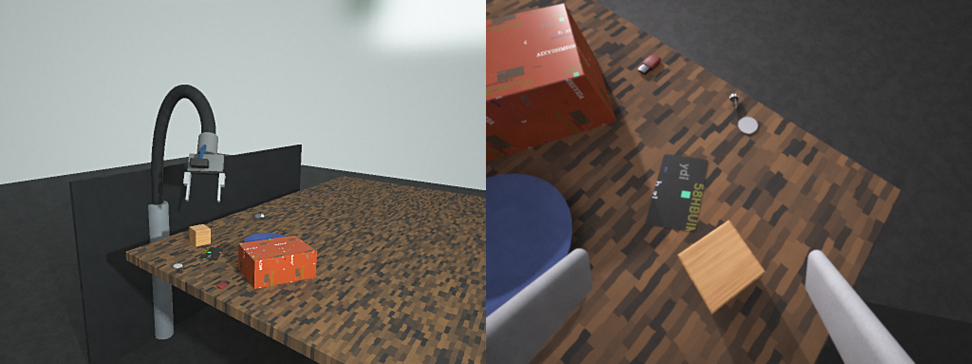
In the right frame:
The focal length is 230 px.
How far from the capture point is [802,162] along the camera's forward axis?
0.276 meters

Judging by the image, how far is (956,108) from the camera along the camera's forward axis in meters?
1.111

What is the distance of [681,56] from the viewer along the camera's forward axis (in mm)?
333

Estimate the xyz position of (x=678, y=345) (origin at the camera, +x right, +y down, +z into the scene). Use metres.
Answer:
(-0.045, 0.146, 0.203)

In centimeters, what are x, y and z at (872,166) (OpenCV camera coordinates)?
(61.6, -6.7, 97.5)

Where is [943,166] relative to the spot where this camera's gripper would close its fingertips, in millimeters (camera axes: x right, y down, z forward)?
(947, -103, 888)

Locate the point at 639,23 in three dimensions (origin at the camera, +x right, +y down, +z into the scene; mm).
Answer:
(-493, -880, 1252)

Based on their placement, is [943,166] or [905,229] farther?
[943,166]

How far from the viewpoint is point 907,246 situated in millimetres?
853

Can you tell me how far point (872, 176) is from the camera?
0.272 metres

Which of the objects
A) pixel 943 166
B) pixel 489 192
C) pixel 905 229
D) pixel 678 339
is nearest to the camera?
pixel 678 339

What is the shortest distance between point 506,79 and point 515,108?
0.026 m

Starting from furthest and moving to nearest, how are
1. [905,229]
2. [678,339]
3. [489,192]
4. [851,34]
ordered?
[851,34] → [905,229] → [489,192] → [678,339]

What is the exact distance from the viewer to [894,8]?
1388 mm

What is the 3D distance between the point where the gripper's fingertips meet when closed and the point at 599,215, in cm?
19.3

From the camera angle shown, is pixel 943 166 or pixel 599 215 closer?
pixel 599 215

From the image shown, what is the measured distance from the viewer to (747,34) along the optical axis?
49.25 inches

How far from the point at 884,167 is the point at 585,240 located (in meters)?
1.108

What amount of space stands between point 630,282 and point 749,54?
126.2 cm

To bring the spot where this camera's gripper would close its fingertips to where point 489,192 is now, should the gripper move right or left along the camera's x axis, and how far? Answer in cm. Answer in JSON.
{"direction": "left", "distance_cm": 23.5}

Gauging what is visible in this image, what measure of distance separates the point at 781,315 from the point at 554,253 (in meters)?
0.223

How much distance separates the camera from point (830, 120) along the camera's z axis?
1057 millimetres

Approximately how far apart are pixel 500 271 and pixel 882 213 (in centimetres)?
39.6

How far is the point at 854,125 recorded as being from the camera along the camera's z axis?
3.448 feet

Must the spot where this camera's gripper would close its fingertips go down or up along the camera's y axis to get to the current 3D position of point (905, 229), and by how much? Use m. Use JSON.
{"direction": "down", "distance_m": 0.148}

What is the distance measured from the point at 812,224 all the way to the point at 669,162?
178mm
